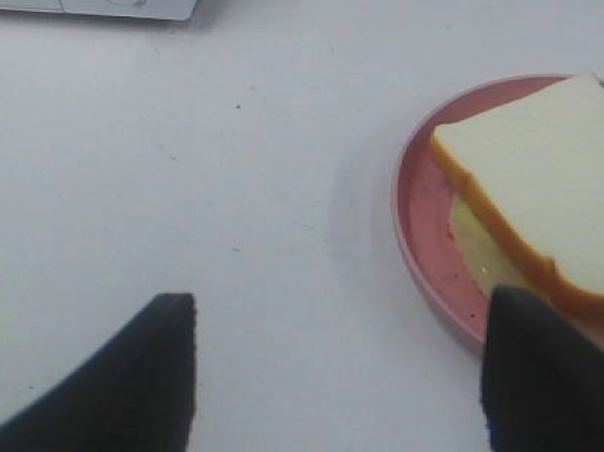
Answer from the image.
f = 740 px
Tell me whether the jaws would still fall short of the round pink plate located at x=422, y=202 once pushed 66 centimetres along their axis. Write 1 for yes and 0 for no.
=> 0
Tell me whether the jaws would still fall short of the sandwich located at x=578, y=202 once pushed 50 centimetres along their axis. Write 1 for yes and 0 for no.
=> 0
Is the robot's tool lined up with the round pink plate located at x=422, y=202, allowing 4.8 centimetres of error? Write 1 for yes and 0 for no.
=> 0
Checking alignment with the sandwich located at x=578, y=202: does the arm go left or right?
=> The answer is right.
